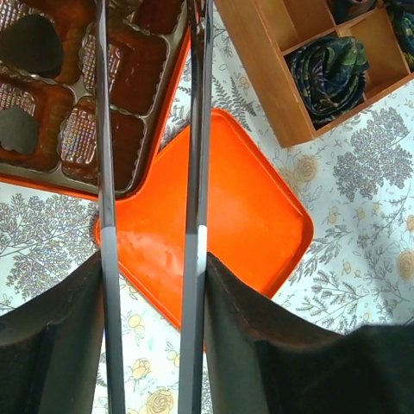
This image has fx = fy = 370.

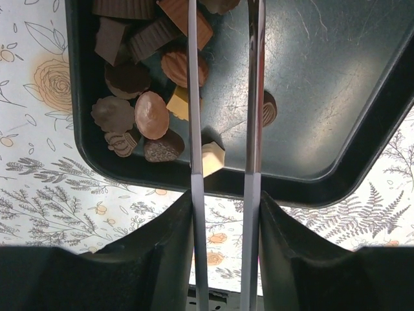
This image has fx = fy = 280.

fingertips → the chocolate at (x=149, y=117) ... 0.09m
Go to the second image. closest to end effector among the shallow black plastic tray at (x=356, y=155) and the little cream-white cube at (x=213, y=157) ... the little cream-white cube
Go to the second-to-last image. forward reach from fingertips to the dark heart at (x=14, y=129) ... 0.07m
